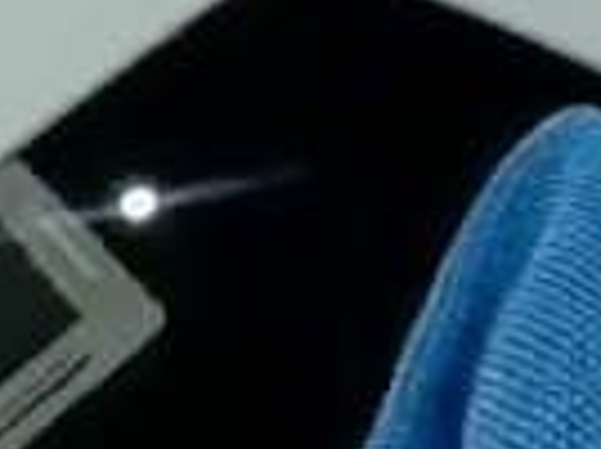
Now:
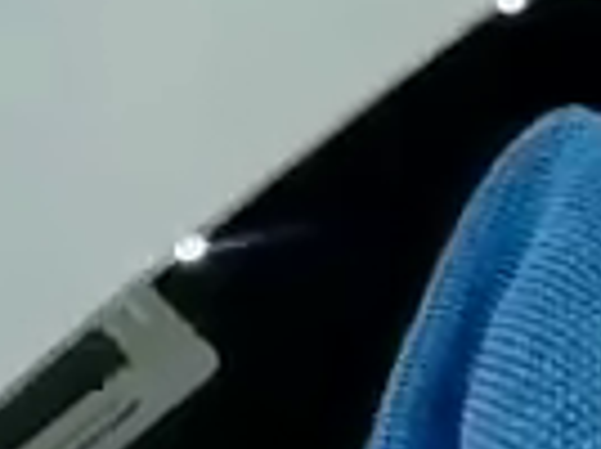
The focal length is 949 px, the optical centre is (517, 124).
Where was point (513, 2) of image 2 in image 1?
out of view
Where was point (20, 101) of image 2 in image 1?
out of view
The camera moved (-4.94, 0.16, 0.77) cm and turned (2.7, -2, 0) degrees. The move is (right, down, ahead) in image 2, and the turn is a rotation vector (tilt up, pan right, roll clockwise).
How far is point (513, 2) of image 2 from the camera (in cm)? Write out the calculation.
Match in image 1: out of view, so can't triangulate
Estimated depth ≈ 23.8 cm
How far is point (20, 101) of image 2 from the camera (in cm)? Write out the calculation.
Match in image 1: out of view, so can't triangulate
Estimated depth ≈ 23.1 cm
